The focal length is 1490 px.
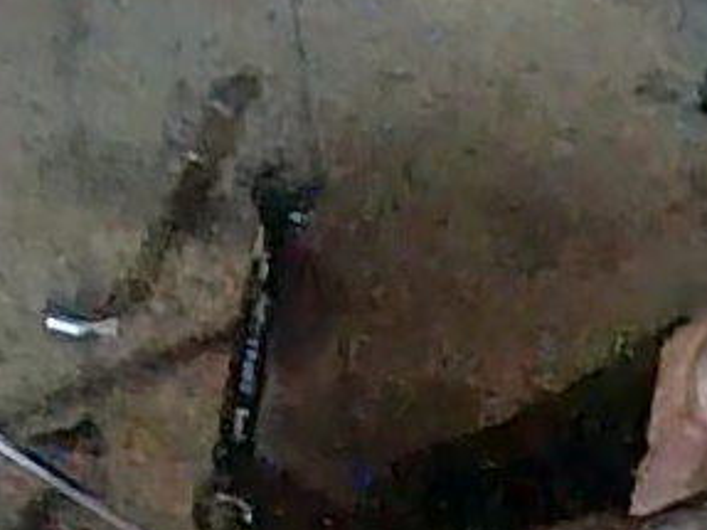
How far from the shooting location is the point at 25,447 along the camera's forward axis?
1.862 feet

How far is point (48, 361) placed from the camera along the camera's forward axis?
0.59 meters

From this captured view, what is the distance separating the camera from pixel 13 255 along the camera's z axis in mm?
606

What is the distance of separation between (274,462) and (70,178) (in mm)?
153

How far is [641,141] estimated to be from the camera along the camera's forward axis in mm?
672

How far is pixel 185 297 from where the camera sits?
60.8 centimetres

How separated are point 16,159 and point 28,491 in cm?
15.0

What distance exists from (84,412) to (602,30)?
0.30 metres

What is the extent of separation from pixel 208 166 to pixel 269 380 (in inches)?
4.04

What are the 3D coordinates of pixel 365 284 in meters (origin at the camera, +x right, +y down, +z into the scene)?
(0.005, 0.008, 0.630)

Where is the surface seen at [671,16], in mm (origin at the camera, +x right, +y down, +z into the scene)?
(142, -111, 691)

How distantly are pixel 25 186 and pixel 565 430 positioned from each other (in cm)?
24.4

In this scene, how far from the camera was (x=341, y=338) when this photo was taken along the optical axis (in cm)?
61.4

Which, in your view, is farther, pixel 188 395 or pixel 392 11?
pixel 392 11

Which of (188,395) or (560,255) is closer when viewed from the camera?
(188,395)

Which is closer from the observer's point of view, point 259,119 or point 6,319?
point 6,319

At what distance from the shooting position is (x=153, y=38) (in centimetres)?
66.3

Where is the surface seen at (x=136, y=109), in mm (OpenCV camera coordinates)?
(-94, -67, 649)

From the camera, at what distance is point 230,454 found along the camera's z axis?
1.889ft

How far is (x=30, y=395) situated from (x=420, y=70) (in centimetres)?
23.0

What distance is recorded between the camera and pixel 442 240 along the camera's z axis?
0.64 m
